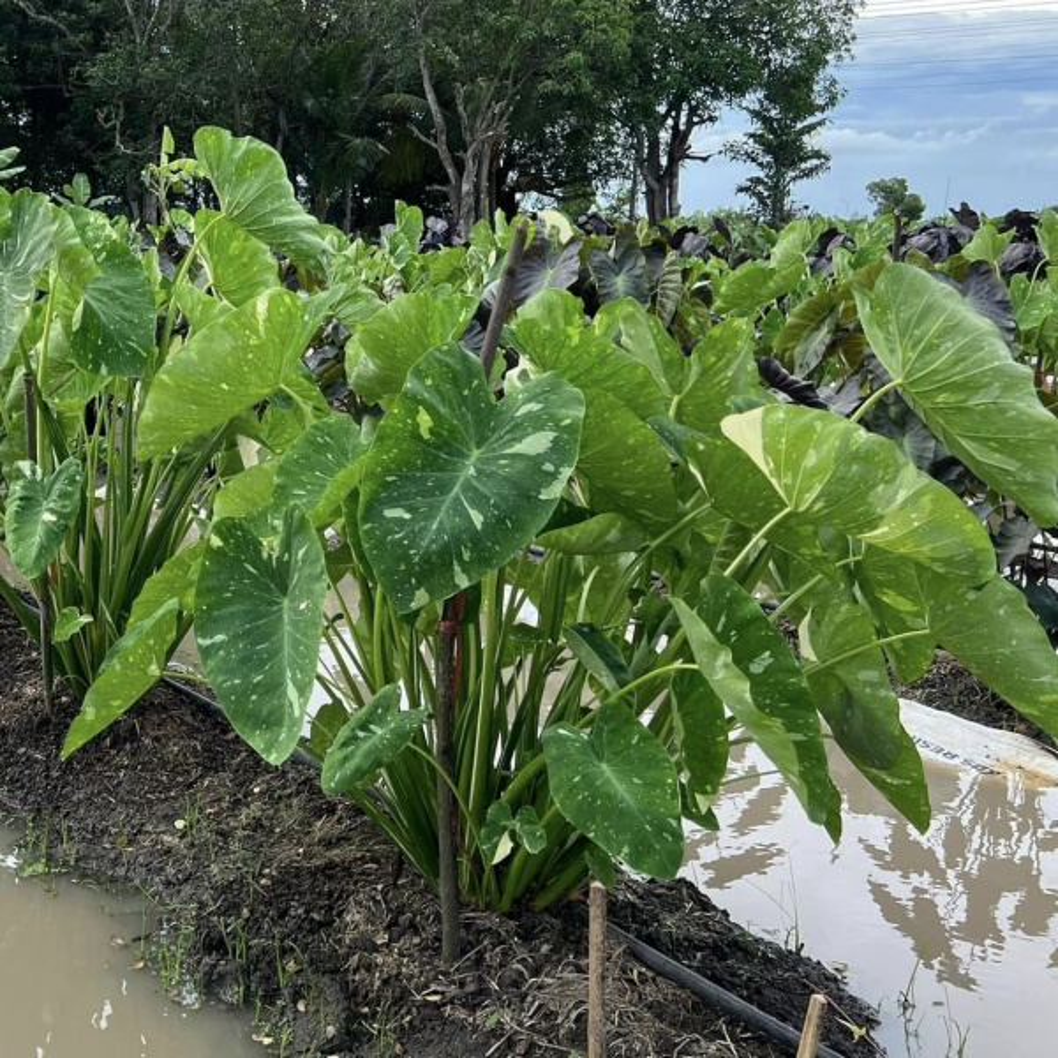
Prompt: What's the camera's distance to the green leaf with white spots at 863,489, in metres? No need to be exact. Reply in plain English.
Response: Close to 2.4 meters.

Prompt: Compute the depth of the spot at pixel 618,371 in camera coordinates. Report lengths in metres. No need to be exact. Reply in plain English.
Response: Roughly 2.7 meters.

Prompt: Depth reading at the spot at pixel 30,849, in metres? No need to be exact. Reply in plain English.
Response: Close to 3.8 meters.

Prompt: Does the gap between the lens and the wooden stake at 450,665 exceed 1 meter? Write 1 for yes and 0 for no.
Response: 1

Prompt: How far is the wooden stake at 450,665 from the green leaf with white spots at 863,489, in metres? No need to be exact. Reply in plain English.
Response: It's about 0.7 meters.

Prompt: Compute the depth of the spot at pixel 667,834 in camera coordinates. Report lengths in metres. No need to be exact. Reply in plain English.
Response: 2.5 meters or so.

